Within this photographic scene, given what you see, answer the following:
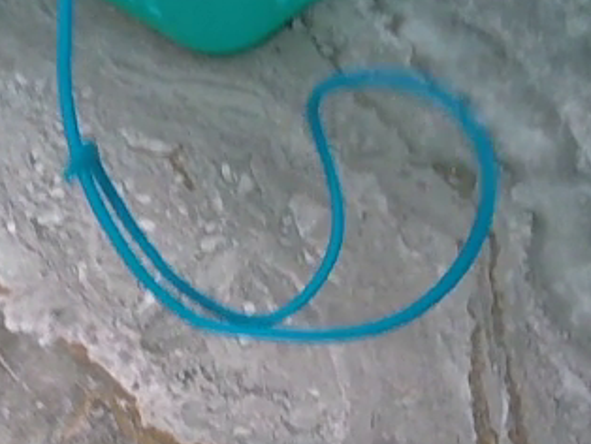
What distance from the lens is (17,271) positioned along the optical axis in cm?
15.4

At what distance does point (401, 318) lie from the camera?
5.75 inches

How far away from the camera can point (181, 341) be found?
0.471 feet

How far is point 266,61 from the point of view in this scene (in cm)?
19.0

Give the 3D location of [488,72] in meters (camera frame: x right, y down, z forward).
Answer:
(0.045, -0.035, 0.185)

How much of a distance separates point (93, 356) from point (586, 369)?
3.65 inches

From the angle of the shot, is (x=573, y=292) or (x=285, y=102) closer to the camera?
(x=573, y=292)

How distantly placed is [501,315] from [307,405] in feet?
0.14

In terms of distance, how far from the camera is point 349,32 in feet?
0.64

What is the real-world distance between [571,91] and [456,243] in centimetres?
5.2

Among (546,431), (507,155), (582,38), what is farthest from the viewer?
(582,38)

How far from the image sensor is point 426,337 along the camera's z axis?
0.14 meters

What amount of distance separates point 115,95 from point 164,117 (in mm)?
16

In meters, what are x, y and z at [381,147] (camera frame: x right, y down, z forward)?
(0.019, -0.017, 0.172)

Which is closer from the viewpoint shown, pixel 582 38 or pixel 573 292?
pixel 573 292

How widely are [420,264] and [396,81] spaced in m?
0.05

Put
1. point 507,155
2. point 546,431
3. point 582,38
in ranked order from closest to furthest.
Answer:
1. point 546,431
2. point 507,155
3. point 582,38

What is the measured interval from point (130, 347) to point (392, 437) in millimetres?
53

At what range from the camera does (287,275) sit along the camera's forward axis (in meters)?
0.15

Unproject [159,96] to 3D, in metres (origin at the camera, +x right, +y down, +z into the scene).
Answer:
(-0.034, -0.031, 0.184)

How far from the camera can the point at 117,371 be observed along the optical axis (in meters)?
0.14

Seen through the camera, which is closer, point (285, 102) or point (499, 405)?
point (499, 405)

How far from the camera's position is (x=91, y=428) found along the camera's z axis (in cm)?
13.3
